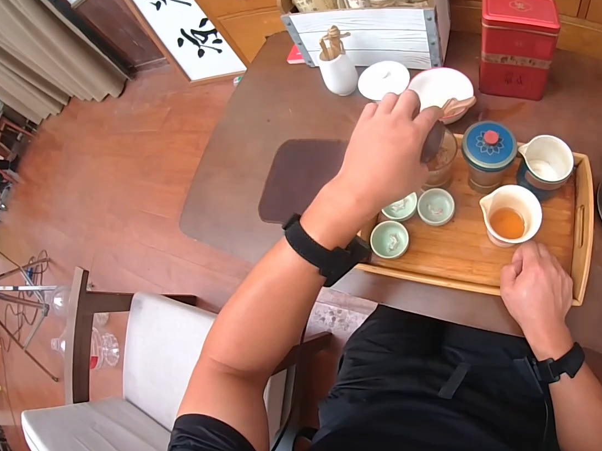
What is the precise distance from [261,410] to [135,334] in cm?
88.5

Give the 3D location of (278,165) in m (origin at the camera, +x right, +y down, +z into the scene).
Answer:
(-0.047, -0.117, 0.662)

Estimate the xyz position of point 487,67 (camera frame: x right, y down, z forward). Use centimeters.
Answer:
(29.3, -26.8, 45.5)

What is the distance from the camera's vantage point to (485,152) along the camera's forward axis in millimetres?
378

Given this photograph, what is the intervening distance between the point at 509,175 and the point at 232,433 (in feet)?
1.645

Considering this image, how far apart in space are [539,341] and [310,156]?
1.655 ft

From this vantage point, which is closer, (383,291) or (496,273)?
(496,273)

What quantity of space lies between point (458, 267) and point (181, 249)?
4.285ft

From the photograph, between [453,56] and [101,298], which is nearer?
[453,56]

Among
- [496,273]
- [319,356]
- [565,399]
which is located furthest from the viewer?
[319,356]

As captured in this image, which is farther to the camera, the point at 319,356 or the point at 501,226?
the point at 319,356

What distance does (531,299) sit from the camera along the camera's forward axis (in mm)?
346

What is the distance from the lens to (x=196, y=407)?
0.281 m

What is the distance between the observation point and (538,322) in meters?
0.335

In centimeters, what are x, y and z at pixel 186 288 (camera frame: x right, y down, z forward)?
(-52.4, 27.2, 144.7)

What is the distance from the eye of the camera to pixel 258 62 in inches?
30.10

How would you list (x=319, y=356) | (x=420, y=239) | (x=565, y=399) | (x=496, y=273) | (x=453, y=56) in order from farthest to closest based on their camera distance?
(x=319, y=356) > (x=453, y=56) > (x=420, y=239) > (x=496, y=273) > (x=565, y=399)

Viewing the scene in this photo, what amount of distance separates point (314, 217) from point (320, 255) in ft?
0.133

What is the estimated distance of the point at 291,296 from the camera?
1.091 feet

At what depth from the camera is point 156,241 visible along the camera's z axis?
5.270 ft

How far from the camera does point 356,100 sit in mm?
653

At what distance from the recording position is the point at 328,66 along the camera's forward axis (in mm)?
587

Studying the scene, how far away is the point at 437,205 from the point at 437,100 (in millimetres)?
198
